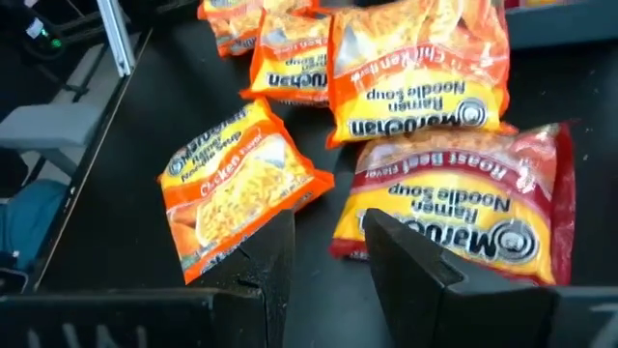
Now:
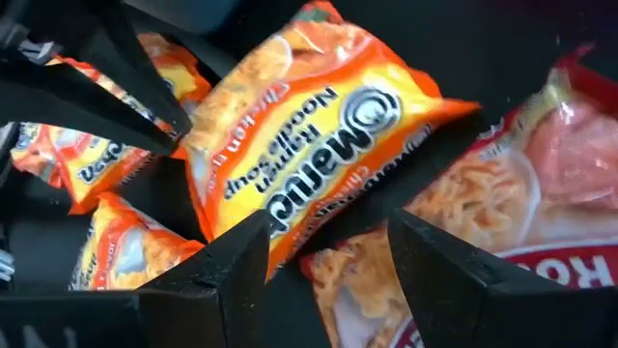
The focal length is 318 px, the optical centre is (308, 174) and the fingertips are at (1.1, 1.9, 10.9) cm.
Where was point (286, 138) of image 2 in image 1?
[457, 200]
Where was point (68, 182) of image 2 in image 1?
[254, 71]
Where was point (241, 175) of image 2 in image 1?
[408, 185]
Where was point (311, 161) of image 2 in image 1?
[455, 231]
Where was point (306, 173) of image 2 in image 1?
[447, 233]
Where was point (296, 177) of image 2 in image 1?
[440, 228]
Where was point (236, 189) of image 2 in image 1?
[398, 192]
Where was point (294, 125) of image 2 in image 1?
[468, 199]
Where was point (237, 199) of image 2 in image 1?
[392, 197]
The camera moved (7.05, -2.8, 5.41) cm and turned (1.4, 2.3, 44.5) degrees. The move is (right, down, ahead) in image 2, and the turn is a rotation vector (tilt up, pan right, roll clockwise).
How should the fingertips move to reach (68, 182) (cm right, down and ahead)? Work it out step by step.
In image 1: (254, 71)
Lens distortion: small
Corrected for the turn = (254, 71) rotated by (-1.4, -2.3, -44.5) degrees = (188, 150)
Disparity in x = 188 − 68 = 120 px
Pixels from centre = 188 − 308 = -120 px
Depth = (focal length × move right − pixels from centre × move ahead) / disparity = (318 × 7.05 − (-120) × 5.41) / 120 = (2241.9 − (-649.2)) / 120 = 2891.1 / 120 = 24.1 cm
Right of the camera ≈ -18.5 cm
Down from the camera ≈ 0.6 cm
From the fingertips = (right, down, depth) − fingertips = (-18.5, 0.6, 24.1) − (1.1, 1.9, 10.9) = (-19.6, -1.3, 13.2) cm
Between the fingers? no
